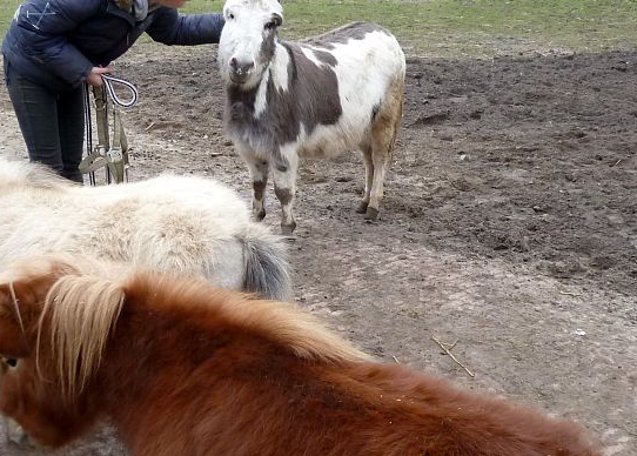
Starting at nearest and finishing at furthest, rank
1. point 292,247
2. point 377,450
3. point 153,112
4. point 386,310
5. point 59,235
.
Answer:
point 377,450, point 59,235, point 386,310, point 292,247, point 153,112

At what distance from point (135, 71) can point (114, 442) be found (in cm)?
890

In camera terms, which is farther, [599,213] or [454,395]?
[599,213]

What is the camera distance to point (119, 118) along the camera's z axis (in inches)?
203

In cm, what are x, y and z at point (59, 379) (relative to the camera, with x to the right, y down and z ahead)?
(-84, 49, 252)

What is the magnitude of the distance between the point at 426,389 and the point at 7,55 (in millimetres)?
3828

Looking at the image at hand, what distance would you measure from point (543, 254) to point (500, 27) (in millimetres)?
10152

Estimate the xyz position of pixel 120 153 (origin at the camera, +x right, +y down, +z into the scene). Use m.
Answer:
(-1.33, -0.50, 5.33)

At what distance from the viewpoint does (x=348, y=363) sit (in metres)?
2.31

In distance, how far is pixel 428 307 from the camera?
17.6 ft

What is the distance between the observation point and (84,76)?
4700 millimetres

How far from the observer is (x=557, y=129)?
29.6 feet

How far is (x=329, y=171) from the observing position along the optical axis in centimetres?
841

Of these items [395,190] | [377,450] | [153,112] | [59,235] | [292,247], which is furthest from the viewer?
[153,112]

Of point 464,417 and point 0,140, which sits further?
point 0,140

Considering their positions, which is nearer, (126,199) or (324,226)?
(126,199)

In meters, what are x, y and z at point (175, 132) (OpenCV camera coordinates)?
(-1.61, -1.07, 8.99)

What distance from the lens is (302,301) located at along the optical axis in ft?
17.8

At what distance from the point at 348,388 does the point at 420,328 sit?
9.75ft

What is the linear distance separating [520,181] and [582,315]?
2609 millimetres

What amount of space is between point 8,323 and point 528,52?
467 inches

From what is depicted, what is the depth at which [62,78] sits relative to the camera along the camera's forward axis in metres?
4.77

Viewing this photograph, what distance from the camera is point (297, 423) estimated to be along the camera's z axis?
2068 mm
